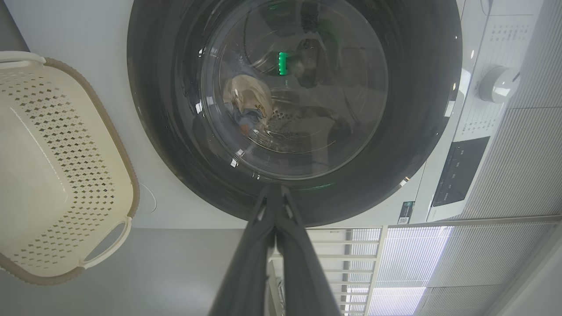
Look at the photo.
[INFO] estimated depth of pixel column 329, row 145: 0.39 metres
[INFO] estimated depth of pixel column 58, row 240: 0.35 metres
[INFO] estimated depth of pixel column 68, row 244: 0.34 metres
[INFO] estimated depth of pixel column 329, row 207: 0.41 metres
[INFO] estimated depth of pixel column 174, row 113: 0.34 metres
[INFO] estimated depth of pixel column 375, row 159: 0.37 metres
[INFO] pixel column 112, row 139 z-depth: 0.39 metres
